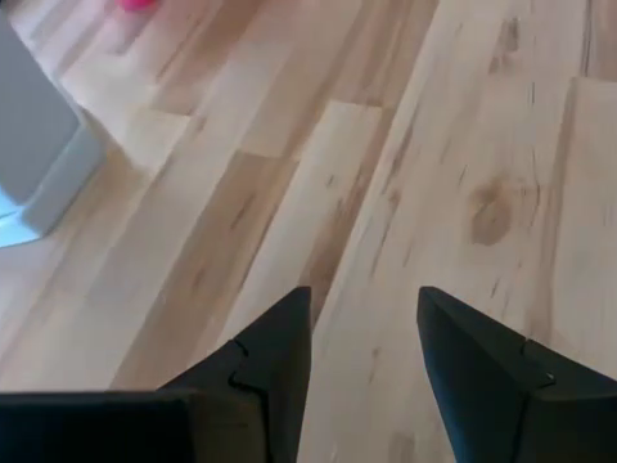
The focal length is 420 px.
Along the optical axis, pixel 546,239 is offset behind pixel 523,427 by 5.1 in.
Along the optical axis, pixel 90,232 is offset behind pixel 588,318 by 3.4 in.
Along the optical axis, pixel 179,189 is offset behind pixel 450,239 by 2.2 in.
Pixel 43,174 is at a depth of 9.9 in.
